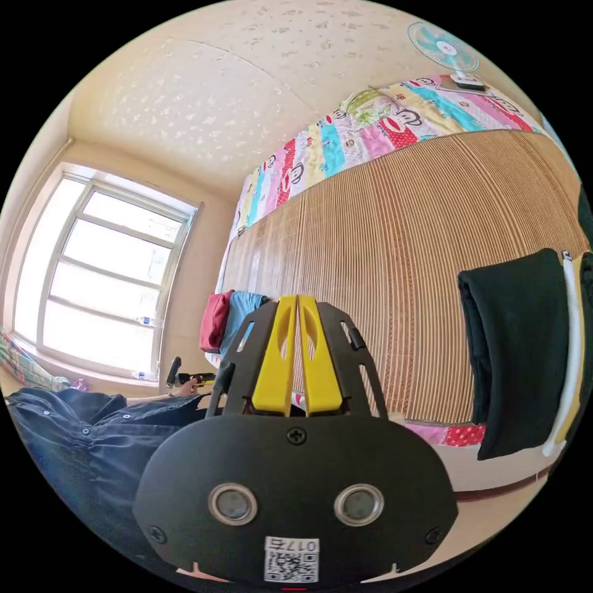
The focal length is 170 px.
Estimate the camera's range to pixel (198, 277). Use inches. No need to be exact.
~56in
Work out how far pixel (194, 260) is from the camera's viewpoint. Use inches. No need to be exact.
~55in
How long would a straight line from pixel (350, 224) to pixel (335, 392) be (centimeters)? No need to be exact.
~53cm
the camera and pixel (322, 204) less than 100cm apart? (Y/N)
Y
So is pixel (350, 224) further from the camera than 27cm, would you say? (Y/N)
Y
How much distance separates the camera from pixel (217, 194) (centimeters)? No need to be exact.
~152cm
